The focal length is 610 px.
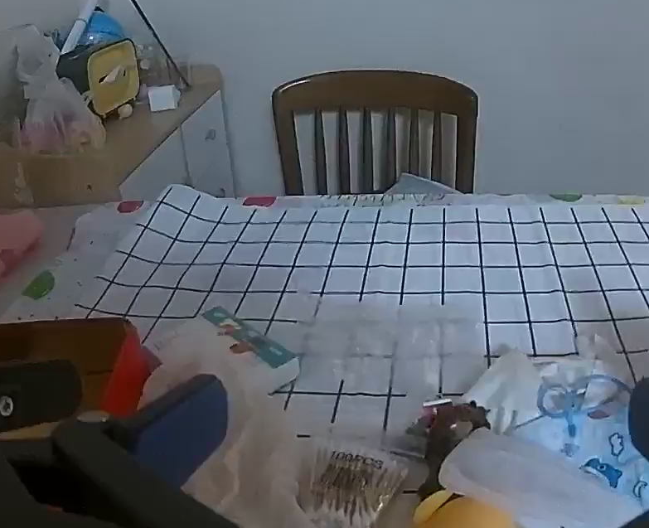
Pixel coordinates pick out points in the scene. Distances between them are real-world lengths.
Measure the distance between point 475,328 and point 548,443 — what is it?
0.152m

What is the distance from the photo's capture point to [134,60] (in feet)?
3.842

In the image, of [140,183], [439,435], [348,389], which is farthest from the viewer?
[140,183]

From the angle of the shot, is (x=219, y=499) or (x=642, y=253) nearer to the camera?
(x=219, y=499)

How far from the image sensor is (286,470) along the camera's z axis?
370 millimetres

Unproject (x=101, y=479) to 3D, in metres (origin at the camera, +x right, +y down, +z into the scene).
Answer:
(-0.029, 0.027, 0.073)

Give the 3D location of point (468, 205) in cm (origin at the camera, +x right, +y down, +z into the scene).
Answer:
(17.1, -7.0, 71.9)

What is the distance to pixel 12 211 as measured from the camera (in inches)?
33.12

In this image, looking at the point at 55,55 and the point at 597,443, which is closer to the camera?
the point at 597,443

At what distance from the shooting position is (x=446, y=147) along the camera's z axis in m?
1.278

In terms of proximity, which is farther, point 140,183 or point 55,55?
point 140,183

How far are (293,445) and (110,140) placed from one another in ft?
2.567

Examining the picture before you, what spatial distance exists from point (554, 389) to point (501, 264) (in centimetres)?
21.0

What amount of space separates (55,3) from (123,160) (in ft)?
1.883

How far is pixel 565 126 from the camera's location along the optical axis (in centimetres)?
132.7

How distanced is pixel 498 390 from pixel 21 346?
0.392m

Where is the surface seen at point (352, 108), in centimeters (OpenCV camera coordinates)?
(5.5, -33.0, 128.6)

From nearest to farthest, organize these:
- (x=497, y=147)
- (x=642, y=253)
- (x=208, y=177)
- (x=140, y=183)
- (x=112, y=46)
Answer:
(x=642, y=253)
(x=140, y=183)
(x=112, y=46)
(x=208, y=177)
(x=497, y=147)

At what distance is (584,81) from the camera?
1.267 meters

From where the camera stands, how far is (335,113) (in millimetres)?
1338

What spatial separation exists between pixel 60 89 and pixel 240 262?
491mm

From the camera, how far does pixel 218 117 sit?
132.2 centimetres

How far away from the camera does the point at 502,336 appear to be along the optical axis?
50.3 centimetres
